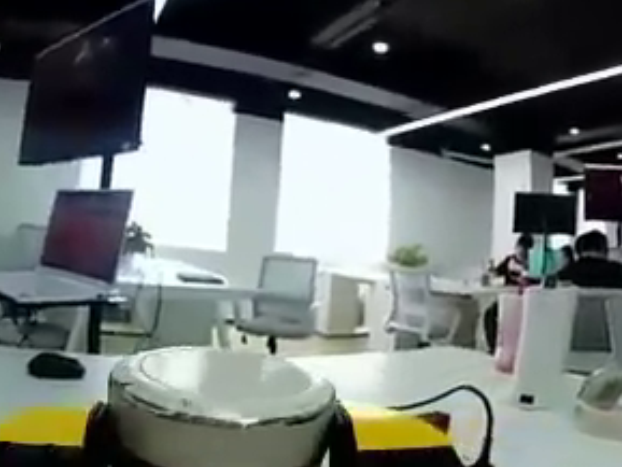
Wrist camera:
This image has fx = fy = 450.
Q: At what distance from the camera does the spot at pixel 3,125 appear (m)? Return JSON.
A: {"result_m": 3.647}
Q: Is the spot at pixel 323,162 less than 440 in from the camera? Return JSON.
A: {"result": true}
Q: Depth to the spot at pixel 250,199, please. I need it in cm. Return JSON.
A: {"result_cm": 522.6}
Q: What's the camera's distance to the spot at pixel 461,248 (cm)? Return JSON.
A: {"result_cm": 630.1}
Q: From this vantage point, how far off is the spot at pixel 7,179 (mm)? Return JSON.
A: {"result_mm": 3663}
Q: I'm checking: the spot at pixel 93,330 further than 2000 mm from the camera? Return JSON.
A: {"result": false}
